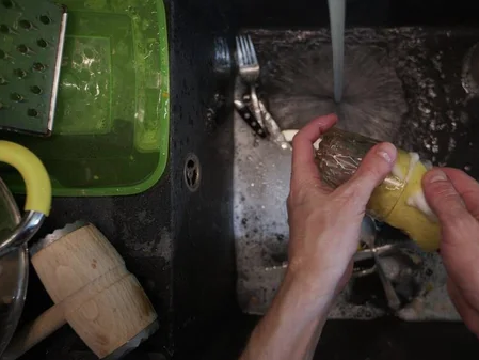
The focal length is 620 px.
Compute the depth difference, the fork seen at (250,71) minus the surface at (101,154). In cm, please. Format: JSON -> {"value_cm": 14.9}
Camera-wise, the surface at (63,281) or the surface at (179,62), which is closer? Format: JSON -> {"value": "surface at (63,281)"}
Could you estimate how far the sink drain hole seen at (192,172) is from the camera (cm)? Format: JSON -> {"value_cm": 66.9}
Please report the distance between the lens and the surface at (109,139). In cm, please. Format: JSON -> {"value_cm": 64.3}
